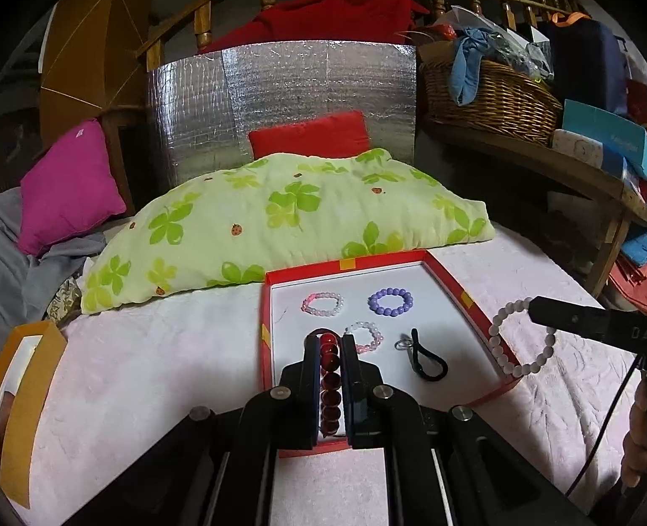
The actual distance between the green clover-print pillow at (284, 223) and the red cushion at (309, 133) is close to 55 cm.
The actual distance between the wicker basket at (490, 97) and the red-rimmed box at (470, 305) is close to 60 cm.
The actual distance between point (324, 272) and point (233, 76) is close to 81 cm.
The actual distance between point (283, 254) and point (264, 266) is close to 4 cm.
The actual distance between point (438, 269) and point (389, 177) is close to 22 cm.
